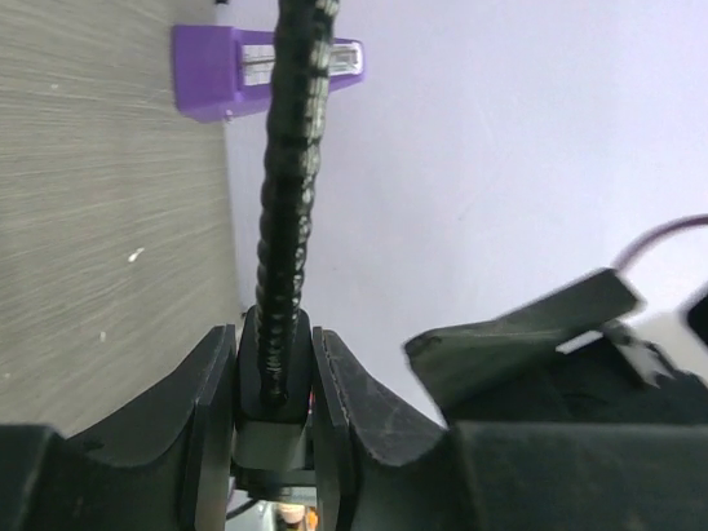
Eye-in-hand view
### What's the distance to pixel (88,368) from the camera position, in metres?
0.409 metres

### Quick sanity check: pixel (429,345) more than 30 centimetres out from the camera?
nope

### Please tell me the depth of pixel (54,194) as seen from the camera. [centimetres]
37.4 centimetres

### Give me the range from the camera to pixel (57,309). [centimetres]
37.2 centimetres

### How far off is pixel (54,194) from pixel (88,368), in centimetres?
13.6 centimetres

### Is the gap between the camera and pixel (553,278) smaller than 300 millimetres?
nope

